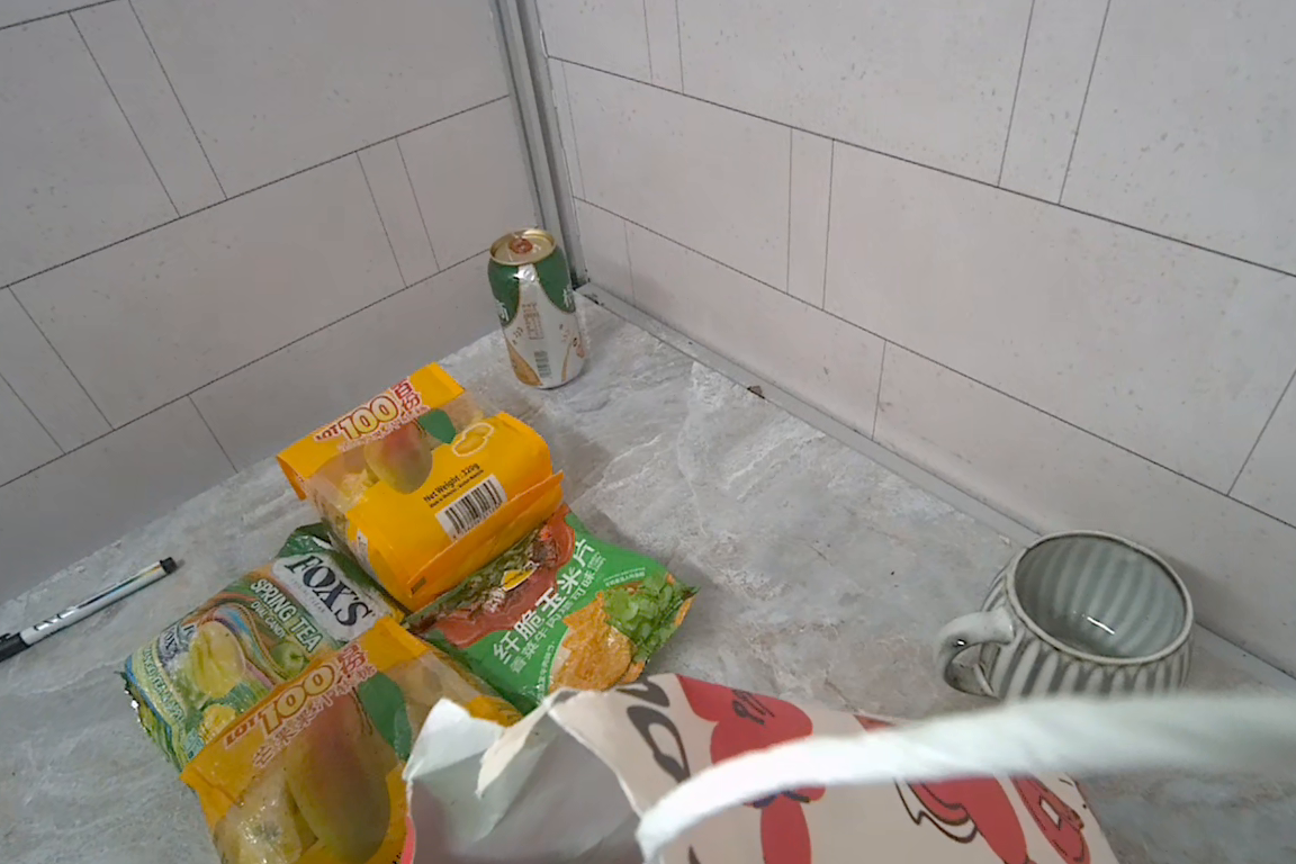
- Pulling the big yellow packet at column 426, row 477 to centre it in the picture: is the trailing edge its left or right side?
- Left.
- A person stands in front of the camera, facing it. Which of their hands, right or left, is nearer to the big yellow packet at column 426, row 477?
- Right.
